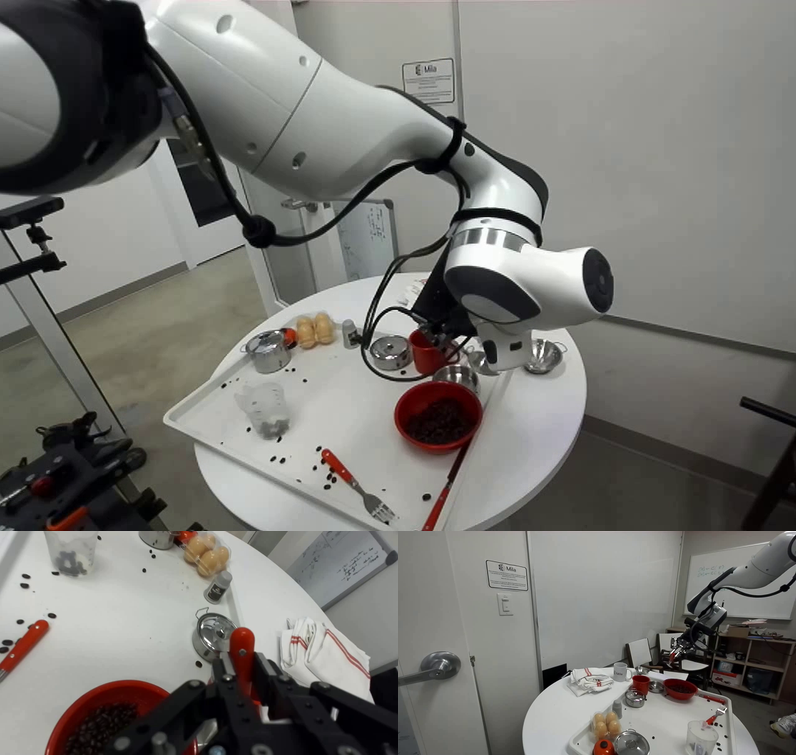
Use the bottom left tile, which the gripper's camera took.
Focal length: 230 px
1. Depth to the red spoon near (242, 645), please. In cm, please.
Roughly 16.2cm.
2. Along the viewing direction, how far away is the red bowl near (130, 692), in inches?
11.6in.
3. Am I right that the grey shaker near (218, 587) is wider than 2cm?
Yes
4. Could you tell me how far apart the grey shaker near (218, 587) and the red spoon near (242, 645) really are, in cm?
35.0cm
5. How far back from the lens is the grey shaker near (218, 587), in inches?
It's roughly 19.3in from the lens.
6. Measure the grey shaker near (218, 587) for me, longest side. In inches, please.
I make the grey shaker near (218, 587) about 3.1in.
